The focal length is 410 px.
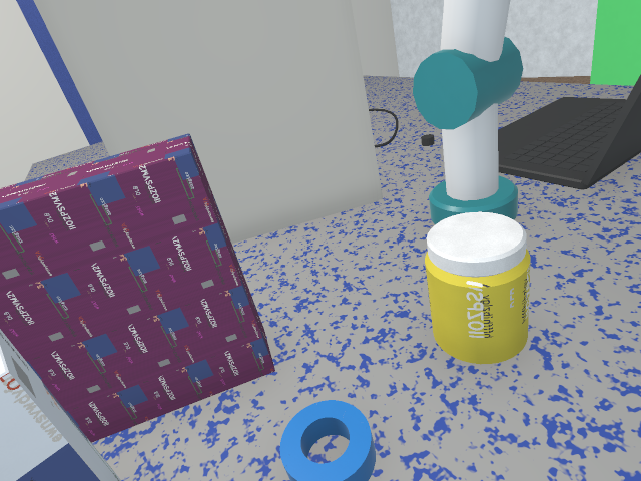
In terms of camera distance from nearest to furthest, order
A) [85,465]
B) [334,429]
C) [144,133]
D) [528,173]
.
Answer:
[85,465] < [334,429] < [144,133] < [528,173]

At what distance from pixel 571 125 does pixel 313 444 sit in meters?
0.613

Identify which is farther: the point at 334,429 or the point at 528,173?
the point at 528,173

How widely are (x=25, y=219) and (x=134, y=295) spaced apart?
0.260ft

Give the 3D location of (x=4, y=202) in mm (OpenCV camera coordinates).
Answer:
(-191, -23, 249)

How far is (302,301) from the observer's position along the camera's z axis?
1.400ft

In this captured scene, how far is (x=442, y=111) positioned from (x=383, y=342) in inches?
9.20

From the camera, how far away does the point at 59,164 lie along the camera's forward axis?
1326mm

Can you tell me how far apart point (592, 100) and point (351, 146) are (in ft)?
1.562

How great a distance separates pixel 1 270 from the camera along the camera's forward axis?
0.254m

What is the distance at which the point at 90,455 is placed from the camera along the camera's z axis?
0.236 m

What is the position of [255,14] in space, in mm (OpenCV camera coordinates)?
(-71, -249, 455)

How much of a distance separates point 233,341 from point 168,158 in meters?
0.150

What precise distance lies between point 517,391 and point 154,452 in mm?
266

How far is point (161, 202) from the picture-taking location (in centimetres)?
26.4

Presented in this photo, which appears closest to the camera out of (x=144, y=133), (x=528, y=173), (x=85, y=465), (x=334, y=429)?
(x=85, y=465)

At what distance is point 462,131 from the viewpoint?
422 mm

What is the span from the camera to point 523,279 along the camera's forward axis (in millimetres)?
275

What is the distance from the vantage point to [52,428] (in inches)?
7.55

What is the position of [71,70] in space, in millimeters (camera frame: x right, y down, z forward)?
(-271, -185, 450)

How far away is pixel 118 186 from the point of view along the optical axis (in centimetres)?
25.2

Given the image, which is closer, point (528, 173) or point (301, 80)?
point (301, 80)
